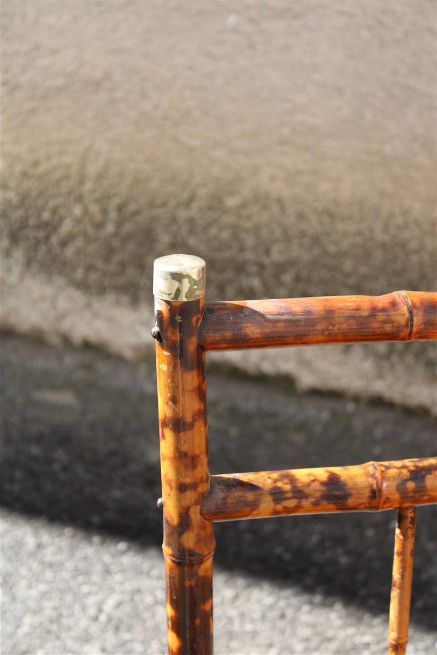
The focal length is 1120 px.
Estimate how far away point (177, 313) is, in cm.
59.9
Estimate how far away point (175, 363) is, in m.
0.612
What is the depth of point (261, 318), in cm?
61.7
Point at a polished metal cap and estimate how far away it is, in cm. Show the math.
Position in the image: (179, 278)
Edges: (153, 279), (204, 276)
Size in the image = sqrt((204 - 153)^2 + (279 - 276)^2) = 51 px
Actual size ≈ 2.7 cm
Distance from the camera = focal length * actual size / size in the image = 1120 * 2.7 / 51 = 59.3 cm
